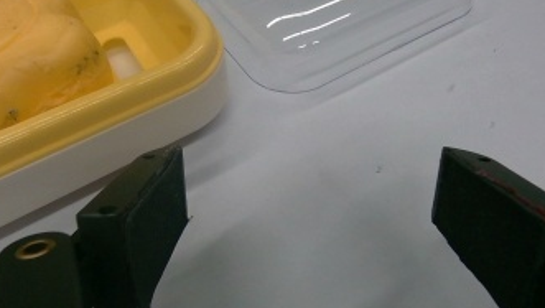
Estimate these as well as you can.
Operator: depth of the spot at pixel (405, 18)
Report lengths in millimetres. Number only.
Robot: 174
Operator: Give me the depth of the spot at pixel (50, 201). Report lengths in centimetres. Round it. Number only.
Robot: 11
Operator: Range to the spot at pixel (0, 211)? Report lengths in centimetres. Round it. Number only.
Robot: 10
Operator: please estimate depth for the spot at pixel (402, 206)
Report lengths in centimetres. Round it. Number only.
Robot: 12
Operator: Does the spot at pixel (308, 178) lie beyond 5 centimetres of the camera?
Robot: yes
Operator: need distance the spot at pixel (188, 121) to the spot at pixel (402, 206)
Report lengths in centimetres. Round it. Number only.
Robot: 8
